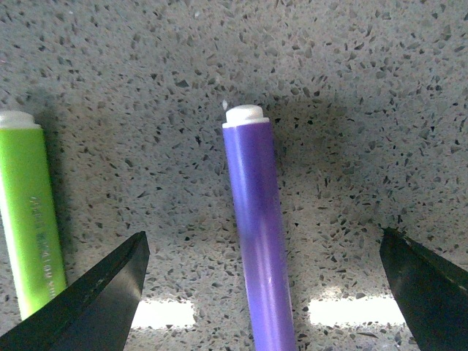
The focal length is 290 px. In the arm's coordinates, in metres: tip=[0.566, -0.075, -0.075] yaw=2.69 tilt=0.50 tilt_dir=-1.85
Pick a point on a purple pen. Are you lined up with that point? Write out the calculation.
Purple pen: pixel (259, 234)
Going straight down, the gripper lands at: (259, 241)
Error right in the picture ≈ 0.000 m
Error up in the picture ≈ 0.003 m
Picture right, in the arm's axes = (cos(yaw), sin(yaw)) = (cos(2.69), sin(2.69)) = (-0.900, 0.436)
Picture up, in the arm's axes = (-sin(yaw), cos(yaw)) = (-0.436, -0.900)
Move = error right * picture right + error up * picture up = 0.000 * (-0.900, 0.436) + 0.003 * (-0.436, -0.900) = (-0.001, -0.003) m
Target = tip + move = (0.566, -0.075) + (-0.001, -0.003) = (0.565, -0.078) m
Distance to move = sqrt((-0.001)^2 + (-0.003)^2) = 0.003 m
Lined up (within 0.02 m)? 0.003 < 0.02, so yes
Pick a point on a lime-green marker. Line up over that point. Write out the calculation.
Lime-green marker: pixel (31, 212)
Going straight down, the gripper lands at: (259, 241)
Error right in the picture ≈ -0.080 m
Error up in the picture ≈ 0.008 m
Picture right, in the arm's axes = (cos(yaw), sin(yaw)) = (cos(2.69), sin(2.69)) = (-0.900, 0.436)
Picture up, in the arm's axes = (-sin(yaw), cos(yaw)) = (-0.436, -0.900)
Move = error right * picture right + error up * picture up = -0.080 * (-0.900, 0.436) + 0.008 * (-0.436, -0.900) = (0.069, -0.042) m
Target = tip + move = (0.566, -0.075) + (0.069, -0.042) = (0.635, -0.117) m
Distance to move = sqrt(0.069^2 + (-0.042)^2) = 0.081 m
Lined up before moving (within 0.02 m)? 0.081 >= 0.02, so no
